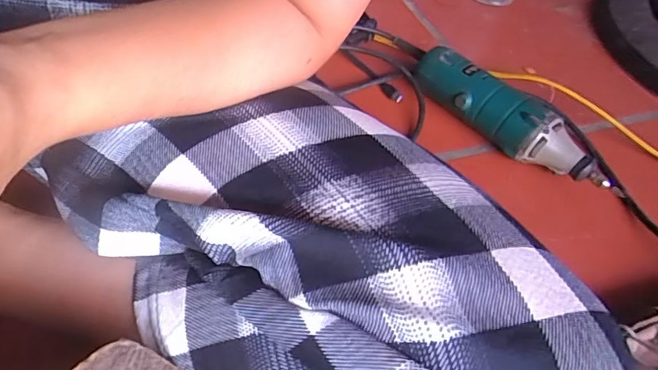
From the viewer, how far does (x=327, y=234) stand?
19.0 cm

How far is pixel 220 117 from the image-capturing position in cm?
24.5

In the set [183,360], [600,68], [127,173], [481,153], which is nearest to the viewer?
[183,360]

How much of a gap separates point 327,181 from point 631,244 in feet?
1.025

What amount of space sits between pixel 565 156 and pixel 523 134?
39mm

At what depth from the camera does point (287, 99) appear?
264mm

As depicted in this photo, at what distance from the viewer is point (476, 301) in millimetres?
185

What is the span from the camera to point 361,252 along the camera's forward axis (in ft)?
0.617

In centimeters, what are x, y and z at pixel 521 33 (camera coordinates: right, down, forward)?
(25.3, -20.1, 61.2)

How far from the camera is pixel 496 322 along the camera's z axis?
18.1 centimetres

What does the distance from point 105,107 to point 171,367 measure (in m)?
0.122

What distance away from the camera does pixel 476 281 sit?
190 mm

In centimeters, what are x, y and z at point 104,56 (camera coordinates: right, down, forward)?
(-8.9, -5.1, 17.0)

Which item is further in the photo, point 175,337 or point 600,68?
point 600,68

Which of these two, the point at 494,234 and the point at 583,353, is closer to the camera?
the point at 583,353

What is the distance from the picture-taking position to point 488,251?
202 mm

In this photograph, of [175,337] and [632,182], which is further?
[632,182]

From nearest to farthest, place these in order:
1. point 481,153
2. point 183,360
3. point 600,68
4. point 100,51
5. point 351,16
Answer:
point 100,51
point 183,360
point 351,16
point 481,153
point 600,68

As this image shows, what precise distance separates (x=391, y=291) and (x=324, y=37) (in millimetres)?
175

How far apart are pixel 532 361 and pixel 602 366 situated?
3.0cm

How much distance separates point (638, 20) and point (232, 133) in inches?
22.22

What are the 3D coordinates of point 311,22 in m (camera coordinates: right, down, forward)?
(-0.011, -0.100, 0.273)

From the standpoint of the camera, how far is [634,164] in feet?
1.623
